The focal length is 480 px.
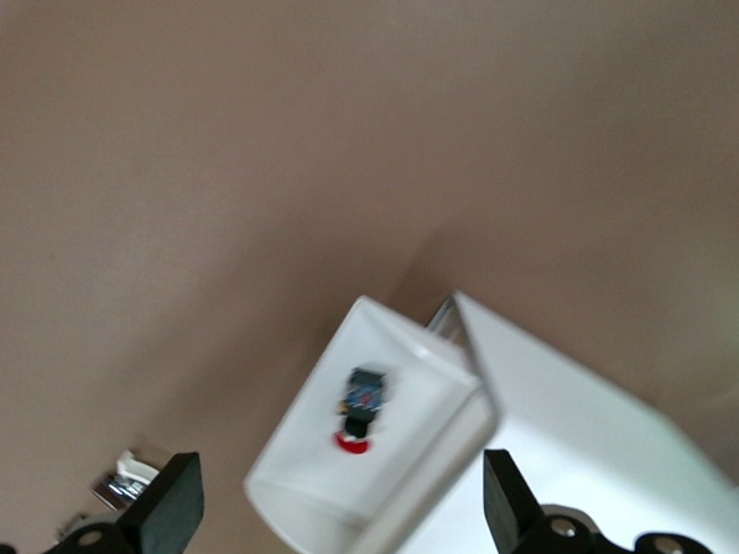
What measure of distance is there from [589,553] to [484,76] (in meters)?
0.512

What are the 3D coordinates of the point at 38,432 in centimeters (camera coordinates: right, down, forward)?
(-49.1, 23.1, 70.6)

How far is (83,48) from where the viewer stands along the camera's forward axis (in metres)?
0.527

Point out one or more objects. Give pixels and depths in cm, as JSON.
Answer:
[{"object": "drawer", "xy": [292, 501], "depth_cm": 51.8}]

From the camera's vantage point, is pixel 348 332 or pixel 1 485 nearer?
pixel 348 332

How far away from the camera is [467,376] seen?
0.411 meters

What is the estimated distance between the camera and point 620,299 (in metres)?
0.601

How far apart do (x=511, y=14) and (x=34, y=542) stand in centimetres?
104.2

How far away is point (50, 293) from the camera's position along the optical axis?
0.627 meters

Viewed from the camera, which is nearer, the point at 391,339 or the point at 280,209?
the point at 391,339

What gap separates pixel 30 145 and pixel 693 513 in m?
0.775

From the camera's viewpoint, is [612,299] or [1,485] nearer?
[612,299]

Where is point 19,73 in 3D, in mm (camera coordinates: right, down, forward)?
(-391, -227, 538)

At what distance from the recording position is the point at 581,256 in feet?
1.917

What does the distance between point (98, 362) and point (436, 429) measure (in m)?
0.477

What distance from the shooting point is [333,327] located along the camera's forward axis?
2.061ft

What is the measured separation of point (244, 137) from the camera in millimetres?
553

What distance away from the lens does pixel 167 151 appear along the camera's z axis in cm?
56.1
